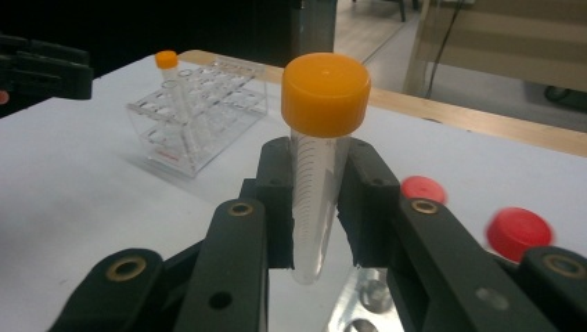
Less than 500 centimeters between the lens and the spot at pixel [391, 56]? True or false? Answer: True
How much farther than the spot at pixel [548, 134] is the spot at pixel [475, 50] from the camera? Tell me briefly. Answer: 89.0 centimeters farther.
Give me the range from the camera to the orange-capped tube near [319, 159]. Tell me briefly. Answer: Its depth is about 7.8 centimeters.
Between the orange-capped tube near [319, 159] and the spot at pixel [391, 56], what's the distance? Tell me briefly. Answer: Roughly 258.5 centimeters in a straight line.
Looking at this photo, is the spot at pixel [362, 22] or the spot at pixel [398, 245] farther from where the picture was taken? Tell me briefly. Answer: The spot at pixel [362, 22].
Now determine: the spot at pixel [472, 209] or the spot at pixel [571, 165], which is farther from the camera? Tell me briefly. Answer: My answer is the spot at pixel [571, 165].
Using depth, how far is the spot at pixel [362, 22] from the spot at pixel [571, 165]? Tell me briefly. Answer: Roughly 310.0 centimeters in a straight line.
